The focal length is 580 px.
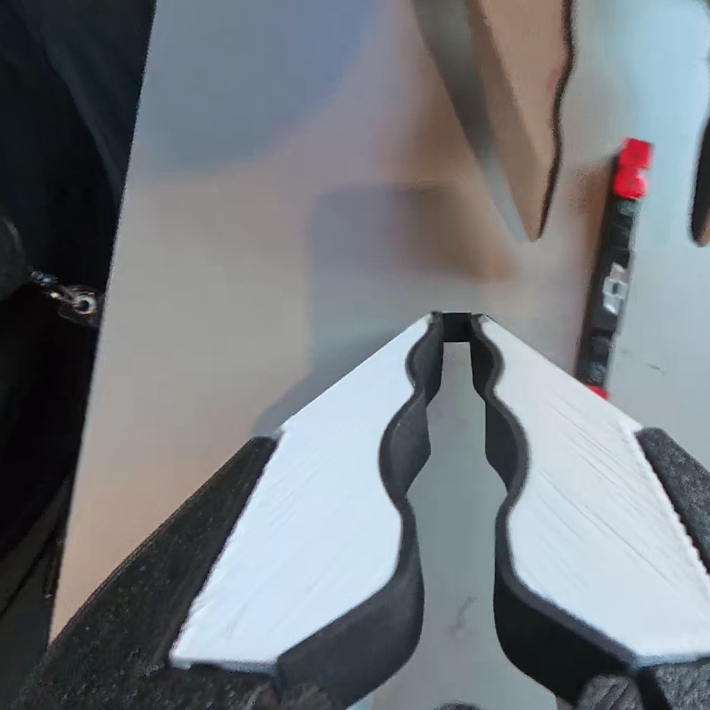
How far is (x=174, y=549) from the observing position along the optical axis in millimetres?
80

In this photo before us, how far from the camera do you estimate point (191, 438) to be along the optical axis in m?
0.165

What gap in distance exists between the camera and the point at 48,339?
229mm

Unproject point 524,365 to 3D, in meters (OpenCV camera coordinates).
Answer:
(0.034, 0.002, 0.109)

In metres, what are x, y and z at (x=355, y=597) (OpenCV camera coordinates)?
(0.001, 0.029, 0.069)

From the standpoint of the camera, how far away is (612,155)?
165mm

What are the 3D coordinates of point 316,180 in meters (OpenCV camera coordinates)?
(-0.008, -0.049, 0.172)

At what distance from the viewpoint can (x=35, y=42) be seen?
26.4 centimetres

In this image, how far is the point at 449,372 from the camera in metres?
0.162

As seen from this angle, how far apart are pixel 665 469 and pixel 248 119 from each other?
0.147m

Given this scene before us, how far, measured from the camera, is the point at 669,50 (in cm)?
16.7

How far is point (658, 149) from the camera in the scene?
0.163 meters

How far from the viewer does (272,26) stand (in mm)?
179
